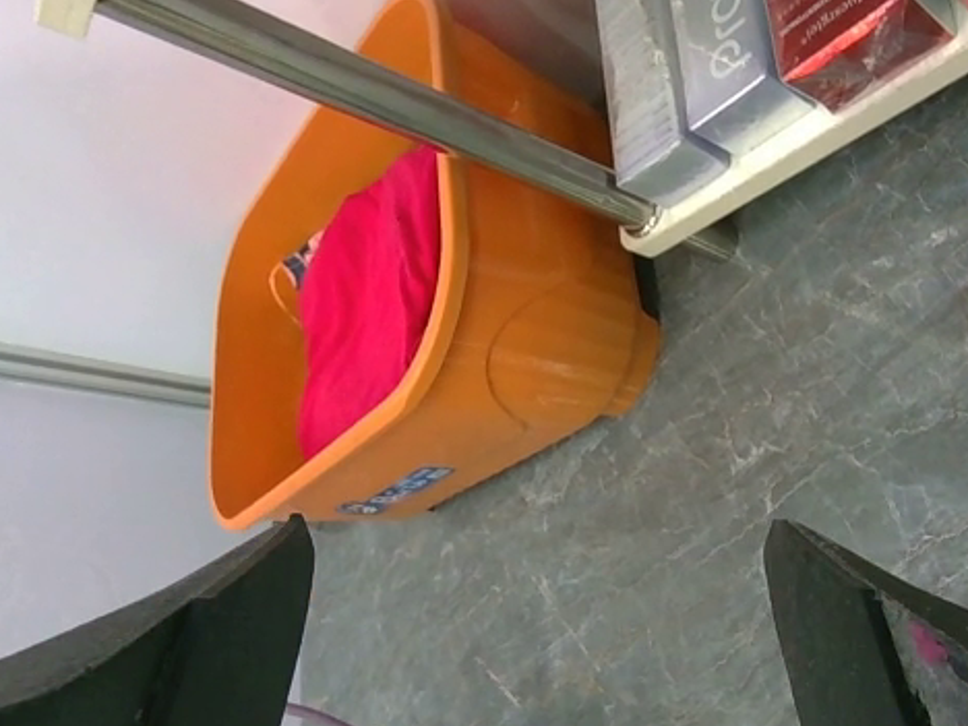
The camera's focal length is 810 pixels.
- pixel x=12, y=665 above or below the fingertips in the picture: below
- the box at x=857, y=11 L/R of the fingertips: right
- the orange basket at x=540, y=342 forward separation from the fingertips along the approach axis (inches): 9.5
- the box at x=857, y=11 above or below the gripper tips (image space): above
